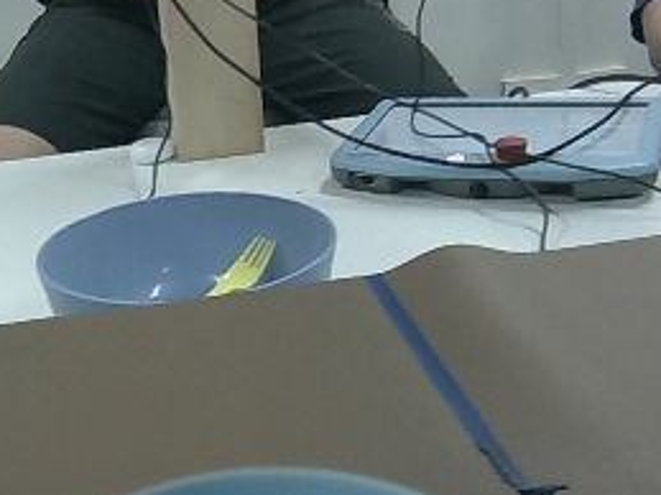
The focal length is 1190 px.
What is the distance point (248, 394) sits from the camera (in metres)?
0.563

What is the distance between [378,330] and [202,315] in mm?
99

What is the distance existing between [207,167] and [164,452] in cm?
71.8

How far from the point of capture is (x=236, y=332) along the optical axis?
62.5 cm

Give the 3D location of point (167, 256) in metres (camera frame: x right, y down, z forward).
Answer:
(-0.115, 0.006, 0.833)

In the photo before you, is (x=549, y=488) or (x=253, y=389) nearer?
(x=549, y=488)

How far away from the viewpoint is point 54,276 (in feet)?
2.465

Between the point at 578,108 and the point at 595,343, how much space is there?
0.660 meters

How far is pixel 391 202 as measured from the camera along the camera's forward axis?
108.5 centimetres

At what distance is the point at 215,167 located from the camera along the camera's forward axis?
1.211 m

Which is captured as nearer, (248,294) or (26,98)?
(248,294)

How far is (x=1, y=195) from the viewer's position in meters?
1.174

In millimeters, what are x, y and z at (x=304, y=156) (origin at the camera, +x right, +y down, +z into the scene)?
(-27, -93, 1225)

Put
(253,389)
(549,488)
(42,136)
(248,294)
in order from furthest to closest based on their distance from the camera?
1. (42,136)
2. (248,294)
3. (253,389)
4. (549,488)

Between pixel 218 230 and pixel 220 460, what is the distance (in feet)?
1.160

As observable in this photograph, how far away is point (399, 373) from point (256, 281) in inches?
10.26

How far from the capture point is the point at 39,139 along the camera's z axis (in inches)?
54.60

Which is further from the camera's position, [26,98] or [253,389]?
[26,98]

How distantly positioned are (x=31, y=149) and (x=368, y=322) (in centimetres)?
84.0

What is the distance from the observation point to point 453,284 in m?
0.660

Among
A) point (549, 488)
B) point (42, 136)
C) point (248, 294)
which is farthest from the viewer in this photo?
point (42, 136)

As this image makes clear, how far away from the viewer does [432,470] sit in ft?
1.631

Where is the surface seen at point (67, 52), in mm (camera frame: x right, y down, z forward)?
(-328, -245, 1465)
